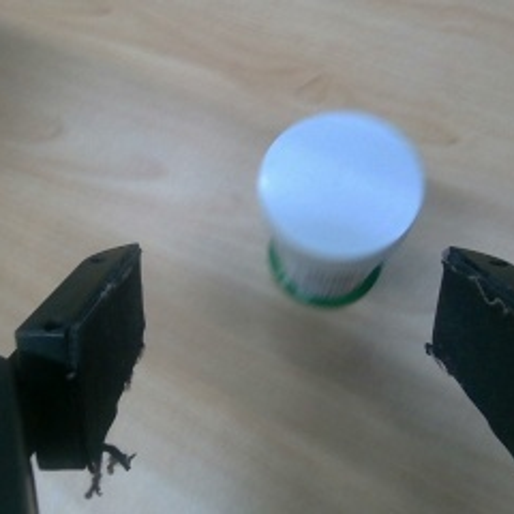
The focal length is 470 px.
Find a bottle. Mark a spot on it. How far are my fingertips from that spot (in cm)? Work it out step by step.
Where the fingertips would meet: at (280, 283), depth: about 11.2 cm
Bottle: at (341, 198), depth: about 11.1 cm
Ahead = object depth - fingertip depth = 11.1 - 11.2 = -0.1 cm
Right of the fingertips: about 1.5 cm
Down from the fingertips: about -2.1 cm
Distance = sqrt(ahead^2 + right^2 + down^2) = sqrt((-0.1)^2 + 1.5^2 + (-2.1)^2) = 2.6 cm
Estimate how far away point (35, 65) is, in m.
0.206
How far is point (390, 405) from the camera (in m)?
0.146
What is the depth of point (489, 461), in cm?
13.8
